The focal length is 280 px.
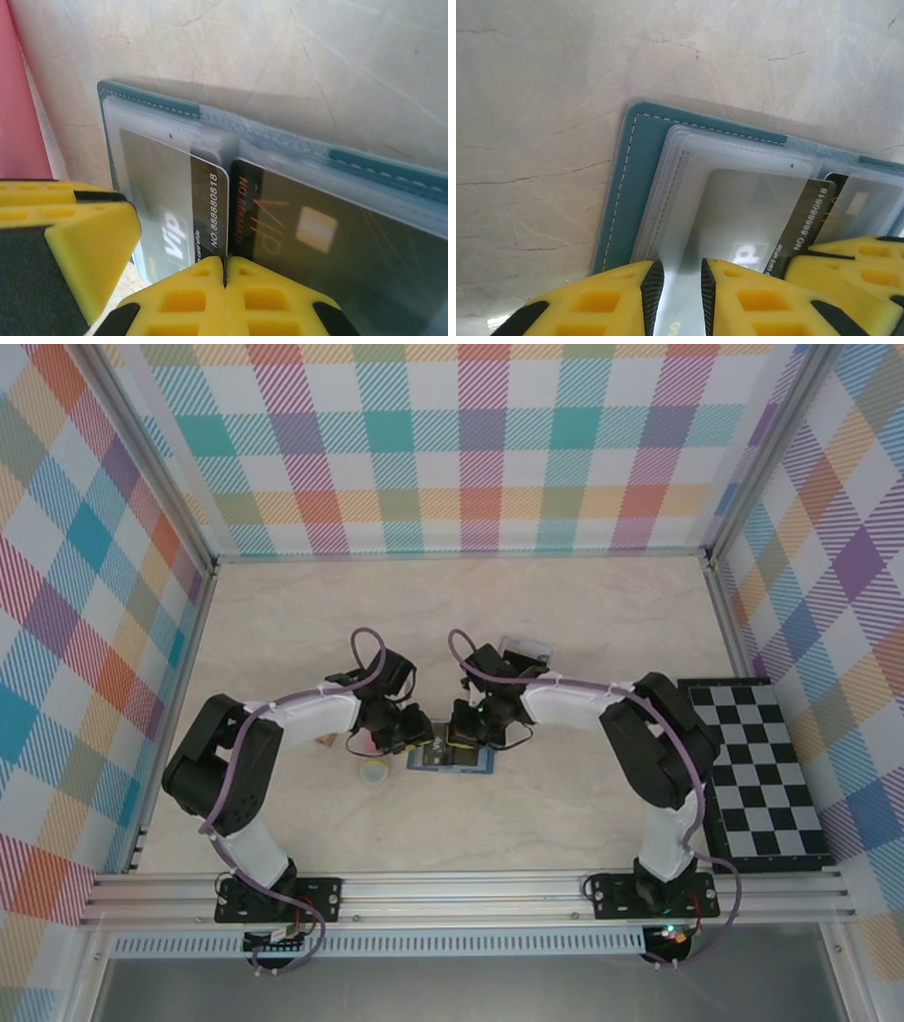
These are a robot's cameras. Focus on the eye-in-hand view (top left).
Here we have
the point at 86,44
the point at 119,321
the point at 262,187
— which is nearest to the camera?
the point at 119,321

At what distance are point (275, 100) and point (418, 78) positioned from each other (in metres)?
0.034

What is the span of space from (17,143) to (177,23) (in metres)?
0.116

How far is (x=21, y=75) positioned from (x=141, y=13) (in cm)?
9.2

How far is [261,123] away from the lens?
8.4cm

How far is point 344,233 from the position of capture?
0.068 metres

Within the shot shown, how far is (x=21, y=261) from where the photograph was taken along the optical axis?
7.3 cm

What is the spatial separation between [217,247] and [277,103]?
0.167ft

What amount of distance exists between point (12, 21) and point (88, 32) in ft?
0.200

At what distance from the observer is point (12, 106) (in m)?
0.141

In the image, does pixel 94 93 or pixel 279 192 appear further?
pixel 94 93

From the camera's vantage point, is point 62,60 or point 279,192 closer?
point 279,192

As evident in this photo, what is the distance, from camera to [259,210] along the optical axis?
0.081 metres

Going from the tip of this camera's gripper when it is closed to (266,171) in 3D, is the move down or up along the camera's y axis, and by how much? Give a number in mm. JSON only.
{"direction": "up", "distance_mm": 34}

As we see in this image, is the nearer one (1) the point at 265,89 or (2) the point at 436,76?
(2) the point at 436,76

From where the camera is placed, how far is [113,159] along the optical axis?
12.0cm

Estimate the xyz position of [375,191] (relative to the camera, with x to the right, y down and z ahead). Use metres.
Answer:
(0.035, 0.005, 0.063)

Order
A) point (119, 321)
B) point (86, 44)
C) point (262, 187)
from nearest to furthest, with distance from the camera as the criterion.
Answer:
point (119, 321), point (262, 187), point (86, 44)

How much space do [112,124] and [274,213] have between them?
0.072 meters

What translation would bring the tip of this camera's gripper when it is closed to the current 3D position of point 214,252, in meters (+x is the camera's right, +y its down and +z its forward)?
(-0.004, -0.005, 0.004)

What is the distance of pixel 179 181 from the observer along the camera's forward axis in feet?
0.311

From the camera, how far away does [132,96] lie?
0.107 m

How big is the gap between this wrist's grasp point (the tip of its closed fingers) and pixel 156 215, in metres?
0.037

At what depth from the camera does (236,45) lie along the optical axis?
0.080 metres

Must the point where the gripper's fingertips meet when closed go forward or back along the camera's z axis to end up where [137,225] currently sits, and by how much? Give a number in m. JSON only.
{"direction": "forward", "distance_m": 0.018}

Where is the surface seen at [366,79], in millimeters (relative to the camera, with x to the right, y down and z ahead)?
(35, -21, 65)

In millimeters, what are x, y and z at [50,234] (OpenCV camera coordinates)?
(-48, 18, 76)
